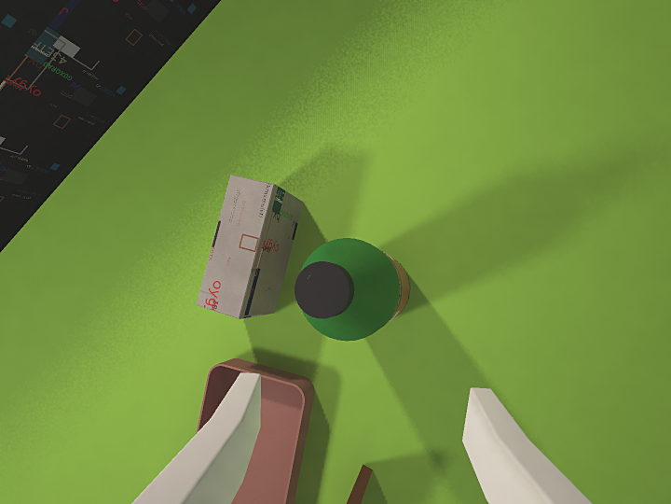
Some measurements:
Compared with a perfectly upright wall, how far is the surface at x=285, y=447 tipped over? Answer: 90 deg
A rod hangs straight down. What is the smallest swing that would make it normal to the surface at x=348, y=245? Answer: 61 deg
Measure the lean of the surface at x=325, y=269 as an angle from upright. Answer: 90 deg
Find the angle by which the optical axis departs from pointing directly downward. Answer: 15 deg
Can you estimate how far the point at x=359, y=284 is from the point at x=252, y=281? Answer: 6 inches
